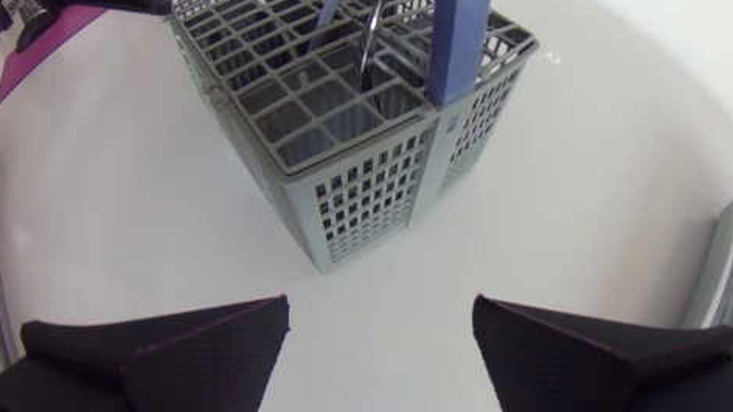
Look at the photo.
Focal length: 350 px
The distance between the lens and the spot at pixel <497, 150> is 267 millimeters.
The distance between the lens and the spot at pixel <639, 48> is 378 millimeters.
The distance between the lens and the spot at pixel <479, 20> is 106 millimeters.
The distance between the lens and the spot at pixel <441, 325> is 204 millimeters.
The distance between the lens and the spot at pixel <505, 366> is 80 millimeters.
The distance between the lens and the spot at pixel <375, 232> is 207 millimeters.
